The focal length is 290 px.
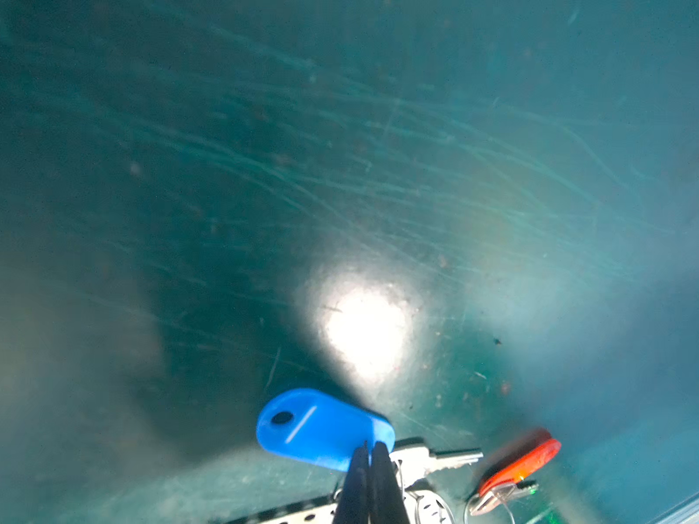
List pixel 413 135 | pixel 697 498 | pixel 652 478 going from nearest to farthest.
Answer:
pixel 413 135
pixel 652 478
pixel 697 498

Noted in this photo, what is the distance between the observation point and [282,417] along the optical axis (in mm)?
80

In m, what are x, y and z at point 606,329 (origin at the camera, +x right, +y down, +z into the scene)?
(0.108, 0.027, 0.114)

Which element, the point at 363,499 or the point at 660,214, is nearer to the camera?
the point at 363,499

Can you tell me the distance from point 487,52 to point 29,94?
0.078m

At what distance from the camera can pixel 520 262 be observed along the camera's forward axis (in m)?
0.087

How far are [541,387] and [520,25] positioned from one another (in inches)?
4.64

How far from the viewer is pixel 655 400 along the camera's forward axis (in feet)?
0.519

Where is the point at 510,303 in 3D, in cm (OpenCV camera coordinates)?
(5.3, 1.3, 9.2)

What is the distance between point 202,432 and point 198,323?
0.031 meters

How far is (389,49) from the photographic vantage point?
58mm

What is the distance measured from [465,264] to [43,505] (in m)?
0.118

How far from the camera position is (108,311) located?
5.9cm

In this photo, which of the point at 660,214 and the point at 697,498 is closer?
the point at 660,214

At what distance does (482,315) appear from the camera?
0.090 meters

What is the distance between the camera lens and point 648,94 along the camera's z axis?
0.259 feet

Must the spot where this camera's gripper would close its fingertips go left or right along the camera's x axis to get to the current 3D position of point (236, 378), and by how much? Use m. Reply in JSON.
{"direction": "left", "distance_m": 0.033}

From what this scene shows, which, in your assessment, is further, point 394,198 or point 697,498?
point 697,498

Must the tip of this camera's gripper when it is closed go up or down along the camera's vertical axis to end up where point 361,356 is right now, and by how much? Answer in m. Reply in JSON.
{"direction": "up", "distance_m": 0.034}

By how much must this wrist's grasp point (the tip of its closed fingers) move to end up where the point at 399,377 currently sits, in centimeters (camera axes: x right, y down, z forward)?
(1.1, -2.5, 0.0)

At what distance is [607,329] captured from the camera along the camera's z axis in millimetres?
114

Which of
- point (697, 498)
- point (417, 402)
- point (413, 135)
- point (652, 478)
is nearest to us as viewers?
point (413, 135)

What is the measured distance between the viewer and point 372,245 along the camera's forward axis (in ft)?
0.232

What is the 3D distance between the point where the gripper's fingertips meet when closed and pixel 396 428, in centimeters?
1.5

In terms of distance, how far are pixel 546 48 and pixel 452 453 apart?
0.415ft

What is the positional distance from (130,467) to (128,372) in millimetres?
27

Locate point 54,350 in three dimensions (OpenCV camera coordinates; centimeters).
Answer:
(-5.7, 1.6, 5.9)
